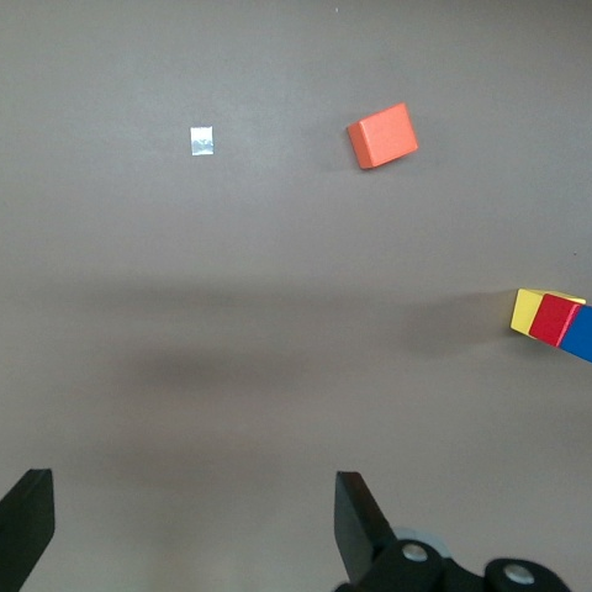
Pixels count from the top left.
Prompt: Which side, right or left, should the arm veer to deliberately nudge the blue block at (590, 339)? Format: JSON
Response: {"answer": "right"}

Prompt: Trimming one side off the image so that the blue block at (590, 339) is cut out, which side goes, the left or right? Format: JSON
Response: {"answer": "right"}

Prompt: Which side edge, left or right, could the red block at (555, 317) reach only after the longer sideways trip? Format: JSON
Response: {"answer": "left"}

